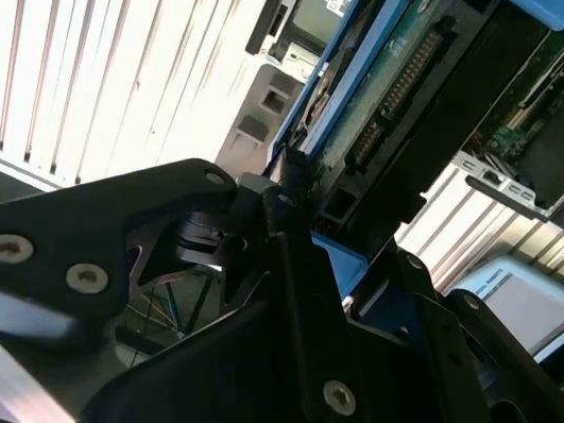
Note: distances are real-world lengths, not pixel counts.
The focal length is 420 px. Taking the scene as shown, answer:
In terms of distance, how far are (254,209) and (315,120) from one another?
6.8cm

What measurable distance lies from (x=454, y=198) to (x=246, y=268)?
21.46 inches

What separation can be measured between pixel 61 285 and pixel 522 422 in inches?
3.91

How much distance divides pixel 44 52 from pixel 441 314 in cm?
62.6

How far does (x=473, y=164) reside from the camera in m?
0.39

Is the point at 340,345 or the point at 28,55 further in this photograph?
the point at 28,55

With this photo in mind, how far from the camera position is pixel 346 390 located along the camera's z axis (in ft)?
0.22

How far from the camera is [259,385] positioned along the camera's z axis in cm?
7.0

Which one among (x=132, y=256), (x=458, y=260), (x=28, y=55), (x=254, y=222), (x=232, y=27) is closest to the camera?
(x=132, y=256)

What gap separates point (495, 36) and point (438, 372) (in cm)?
8.2

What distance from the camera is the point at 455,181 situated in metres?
0.58

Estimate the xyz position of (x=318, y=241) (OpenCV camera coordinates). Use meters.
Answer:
(0.011, 0.009, 0.124)

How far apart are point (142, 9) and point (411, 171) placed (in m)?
0.51

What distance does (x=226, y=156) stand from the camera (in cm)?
59.6

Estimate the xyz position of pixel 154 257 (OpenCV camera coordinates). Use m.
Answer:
(-0.031, 0.011, 0.105)

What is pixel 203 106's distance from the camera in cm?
57.3

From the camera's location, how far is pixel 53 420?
6.3cm

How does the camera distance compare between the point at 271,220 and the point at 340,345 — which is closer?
the point at 340,345

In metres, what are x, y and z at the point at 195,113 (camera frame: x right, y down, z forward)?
(-0.116, -0.134, 0.579)

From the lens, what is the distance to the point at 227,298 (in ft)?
0.36

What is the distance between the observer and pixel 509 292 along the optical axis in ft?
2.04

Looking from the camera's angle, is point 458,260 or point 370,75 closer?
point 370,75

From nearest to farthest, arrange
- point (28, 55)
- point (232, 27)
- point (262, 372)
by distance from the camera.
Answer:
point (262, 372) → point (232, 27) → point (28, 55)
